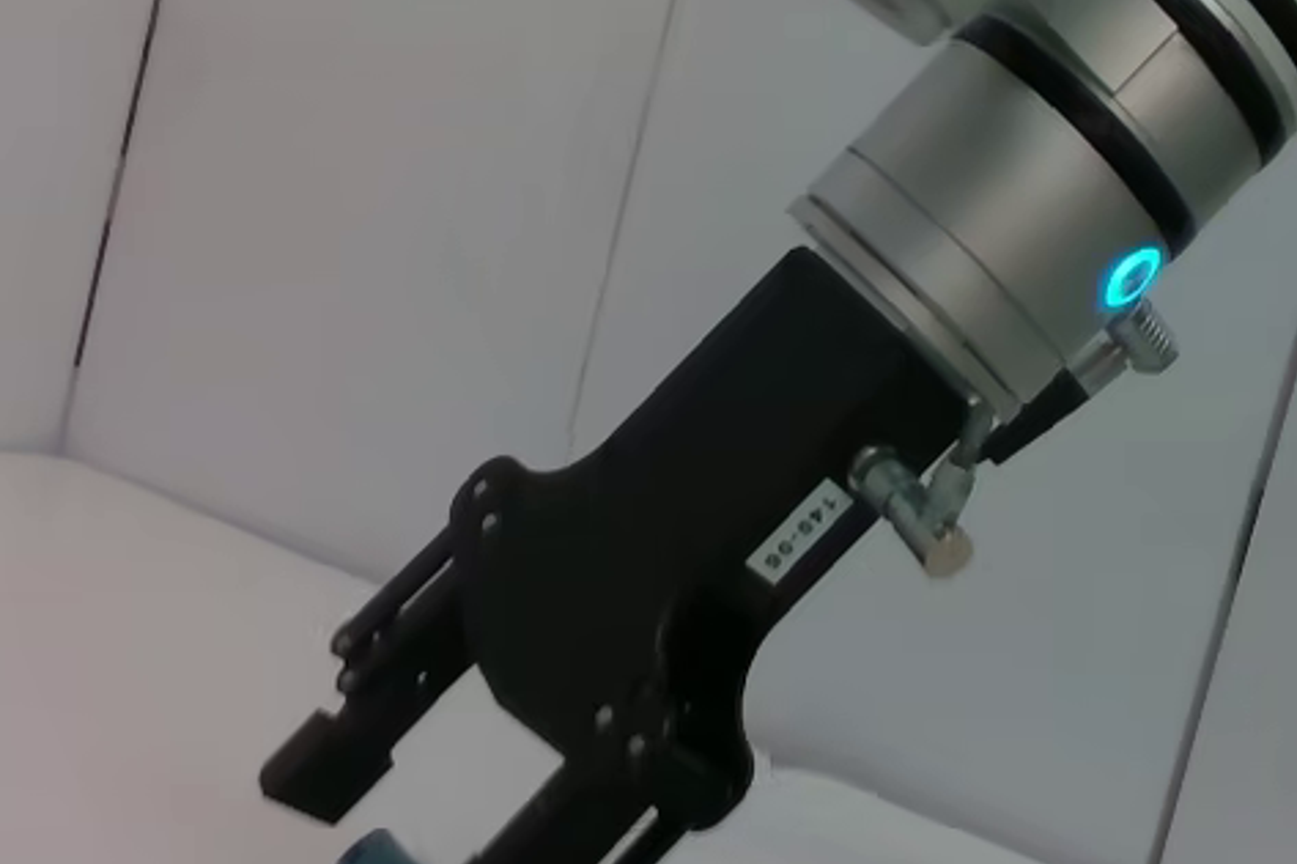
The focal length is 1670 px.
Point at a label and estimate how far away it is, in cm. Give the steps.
Position in the image: (813, 517)
Edge pixels: (760, 575), (841, 489)
Span in the image = √((841 - 760)² + (575 - 489)²) = 118 px
True span ≈ 2.1 cm
Distance = focal length × true span / span in the image = 1670 × 2.1 / 118 = 29.7 cm
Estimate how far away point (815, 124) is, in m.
0.869
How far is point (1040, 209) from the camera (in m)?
0.276
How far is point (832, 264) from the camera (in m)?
0.285
